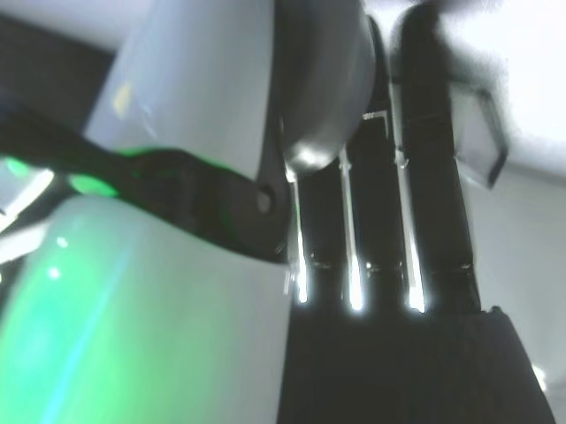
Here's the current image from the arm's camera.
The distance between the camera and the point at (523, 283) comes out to 30.0 cm.
